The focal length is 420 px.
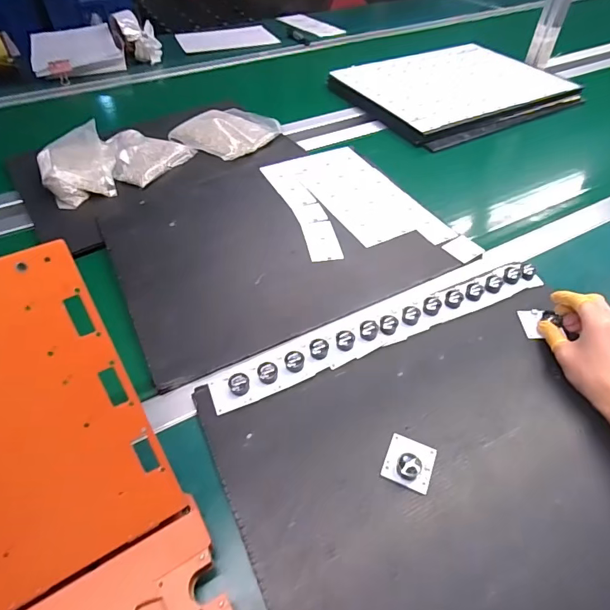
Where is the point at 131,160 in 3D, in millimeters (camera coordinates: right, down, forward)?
(-313, -262, 764)

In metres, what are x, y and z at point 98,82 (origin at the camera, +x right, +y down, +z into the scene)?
(-0.536, -0.575, 1.096)

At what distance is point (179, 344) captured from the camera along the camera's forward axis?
1.702 ft

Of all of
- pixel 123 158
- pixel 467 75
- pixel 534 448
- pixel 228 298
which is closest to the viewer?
pixel 534 448

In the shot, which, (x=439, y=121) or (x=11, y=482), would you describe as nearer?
(x=11, y=482)

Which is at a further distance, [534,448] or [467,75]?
[467,75]

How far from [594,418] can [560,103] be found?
2.731 ft

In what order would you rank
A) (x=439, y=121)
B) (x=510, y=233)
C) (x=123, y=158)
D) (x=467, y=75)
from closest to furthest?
(x=510, y=233) → (x=123, y=158) → (x=439, y=121) → (x=467, y=75)

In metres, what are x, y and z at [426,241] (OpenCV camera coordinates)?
(0.184, -0.097, 0.642)

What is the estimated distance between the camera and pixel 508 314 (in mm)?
544

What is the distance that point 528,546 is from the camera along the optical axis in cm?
36.8

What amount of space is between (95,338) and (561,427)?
17.90 inches

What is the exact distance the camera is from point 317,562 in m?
0.357

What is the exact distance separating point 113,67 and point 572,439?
128.7 cm

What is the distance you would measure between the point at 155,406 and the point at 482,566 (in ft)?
1.129

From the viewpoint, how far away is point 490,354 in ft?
1.648

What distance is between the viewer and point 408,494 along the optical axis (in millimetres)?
394

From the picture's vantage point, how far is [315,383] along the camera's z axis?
0.476 m

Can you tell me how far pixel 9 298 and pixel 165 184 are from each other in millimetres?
481

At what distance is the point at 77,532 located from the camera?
1.049ft

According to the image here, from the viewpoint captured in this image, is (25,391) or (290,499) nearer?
(25,391)

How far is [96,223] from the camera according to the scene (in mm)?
659

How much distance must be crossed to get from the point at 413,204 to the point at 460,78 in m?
0.520
